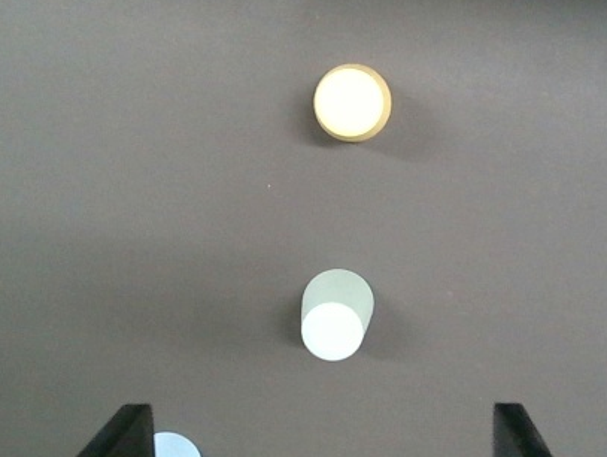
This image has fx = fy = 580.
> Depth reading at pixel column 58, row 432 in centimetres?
67.5 cm
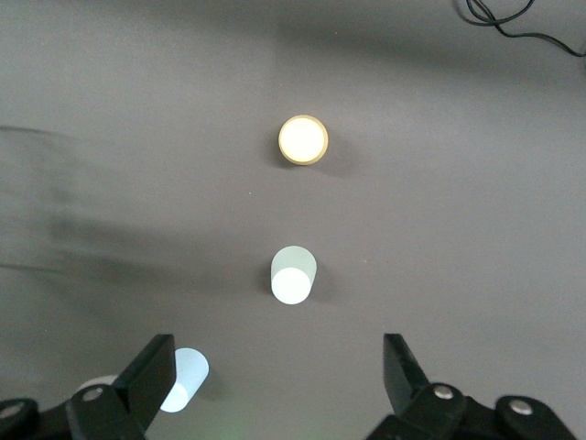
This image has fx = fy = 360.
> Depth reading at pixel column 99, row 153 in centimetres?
56.6 cm
